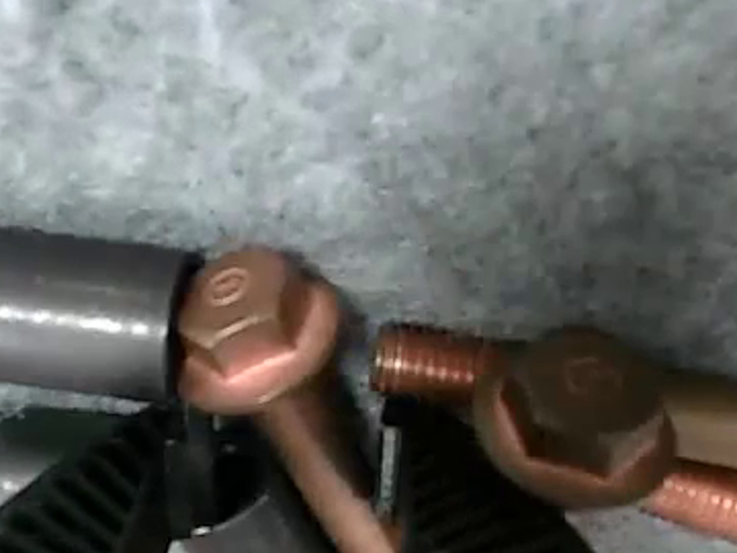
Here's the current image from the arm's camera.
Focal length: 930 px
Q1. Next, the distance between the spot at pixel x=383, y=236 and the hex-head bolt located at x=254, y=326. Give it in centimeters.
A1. 1.9

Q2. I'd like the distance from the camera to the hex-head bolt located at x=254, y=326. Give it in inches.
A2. 3.9

